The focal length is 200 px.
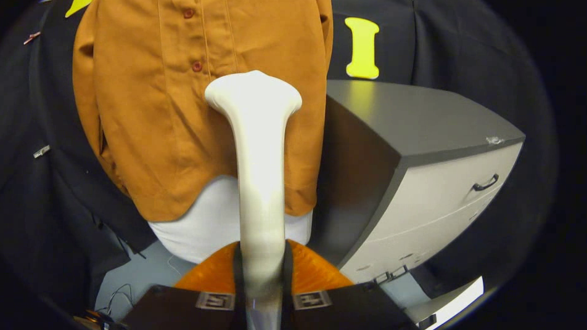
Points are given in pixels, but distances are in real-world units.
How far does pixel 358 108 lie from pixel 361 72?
613 mm

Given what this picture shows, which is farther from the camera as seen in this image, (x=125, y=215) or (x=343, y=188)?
(x=125, y=215)

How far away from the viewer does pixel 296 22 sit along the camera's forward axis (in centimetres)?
20.5

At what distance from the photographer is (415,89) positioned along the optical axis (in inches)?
15.78

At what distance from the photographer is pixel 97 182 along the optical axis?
24.93 inches

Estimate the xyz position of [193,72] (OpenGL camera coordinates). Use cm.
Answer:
(-12.8, 14.0, -21.6)

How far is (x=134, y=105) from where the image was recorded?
0.21m

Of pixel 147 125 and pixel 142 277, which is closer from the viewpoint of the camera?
pixel 147 125

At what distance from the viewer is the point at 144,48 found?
0.567 ft

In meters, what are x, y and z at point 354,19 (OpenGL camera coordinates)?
(0.264, 0.629, -0.548)

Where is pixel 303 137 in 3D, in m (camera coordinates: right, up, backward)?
(0.014, 0.044, -0.282)

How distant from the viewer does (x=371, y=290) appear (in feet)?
0.23

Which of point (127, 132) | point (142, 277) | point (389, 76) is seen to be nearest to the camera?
point (127, 132)

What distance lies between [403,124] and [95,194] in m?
1.29

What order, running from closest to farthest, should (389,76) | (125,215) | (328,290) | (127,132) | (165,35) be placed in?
(328,290)
(165,35)
(127,132)
(389,76)
(125,215)

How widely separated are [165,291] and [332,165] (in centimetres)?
27.4

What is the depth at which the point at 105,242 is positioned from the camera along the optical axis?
99.4 centimetres

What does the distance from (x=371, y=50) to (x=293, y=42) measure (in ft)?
2.08

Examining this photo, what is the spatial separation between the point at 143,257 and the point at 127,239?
0.22 m

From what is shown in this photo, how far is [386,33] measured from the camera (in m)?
0.60

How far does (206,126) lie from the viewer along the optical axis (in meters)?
0.26

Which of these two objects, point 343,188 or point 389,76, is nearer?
point 343,188

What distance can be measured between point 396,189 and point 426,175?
0.05 meters
